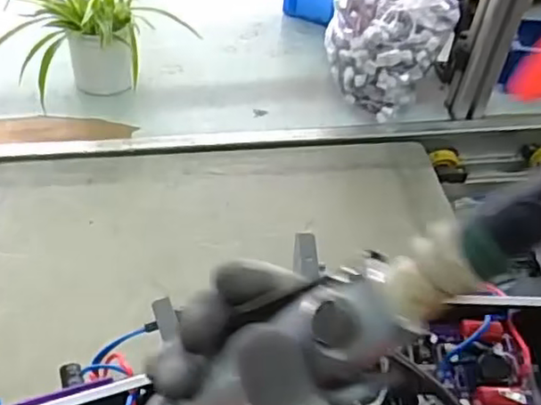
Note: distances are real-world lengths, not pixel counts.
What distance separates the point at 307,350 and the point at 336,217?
1.635 ft

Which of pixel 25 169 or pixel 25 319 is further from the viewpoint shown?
pixel 25 169

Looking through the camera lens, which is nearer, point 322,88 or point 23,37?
point 23,37

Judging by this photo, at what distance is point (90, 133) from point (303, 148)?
281 mm

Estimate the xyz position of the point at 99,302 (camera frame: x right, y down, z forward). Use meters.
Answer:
(-0.180, 0.105, 0.647)

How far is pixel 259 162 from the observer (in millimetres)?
807

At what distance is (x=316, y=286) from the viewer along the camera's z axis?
0.265 metres

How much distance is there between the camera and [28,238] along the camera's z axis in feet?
2.292

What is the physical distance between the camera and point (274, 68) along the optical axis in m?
0.932

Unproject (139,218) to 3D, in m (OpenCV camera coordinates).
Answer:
(-0.154, 0.019, 0.729)

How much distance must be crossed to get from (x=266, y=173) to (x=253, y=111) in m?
0.109

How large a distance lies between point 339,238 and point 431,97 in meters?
0.288

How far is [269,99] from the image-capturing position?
878mm

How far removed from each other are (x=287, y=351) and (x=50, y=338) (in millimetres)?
439

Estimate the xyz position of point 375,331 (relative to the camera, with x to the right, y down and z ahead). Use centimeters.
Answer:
(3.9, 4.9, 24.6)

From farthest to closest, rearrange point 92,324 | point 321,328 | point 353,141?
point 353,141 → point 92,324 → point 321,328

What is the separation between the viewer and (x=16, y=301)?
64.3cm

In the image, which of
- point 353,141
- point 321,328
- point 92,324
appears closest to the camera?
point 321,328

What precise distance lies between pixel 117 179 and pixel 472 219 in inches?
23.52

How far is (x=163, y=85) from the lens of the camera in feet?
2.941

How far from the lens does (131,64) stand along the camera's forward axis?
836mm

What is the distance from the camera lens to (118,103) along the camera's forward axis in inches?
34.35

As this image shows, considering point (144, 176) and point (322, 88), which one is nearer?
point (144, 176)
